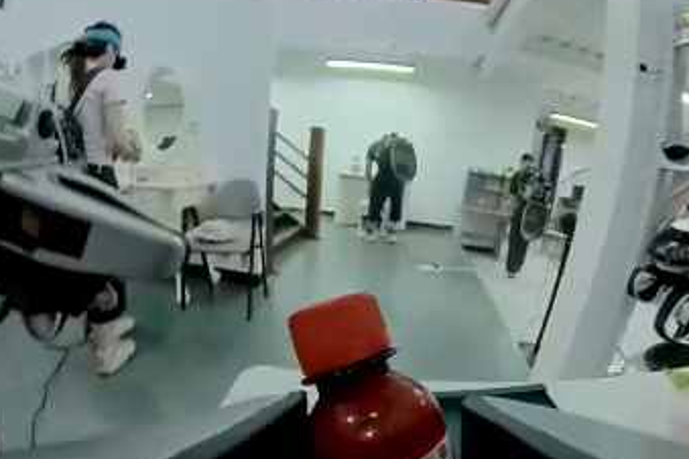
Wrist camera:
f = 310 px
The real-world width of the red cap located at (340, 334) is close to one inch.
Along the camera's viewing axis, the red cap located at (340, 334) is three inches out.
